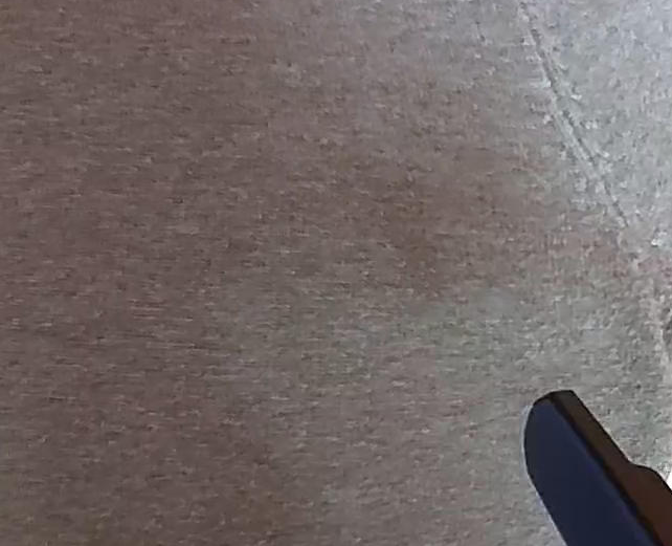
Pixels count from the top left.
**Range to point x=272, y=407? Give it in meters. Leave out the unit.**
0.169

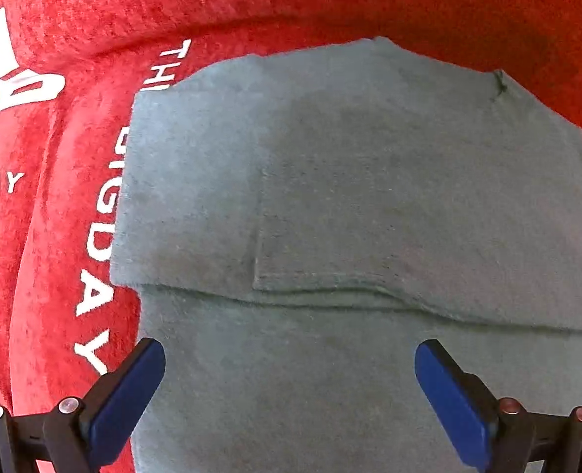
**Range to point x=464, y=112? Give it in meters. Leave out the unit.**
0.205

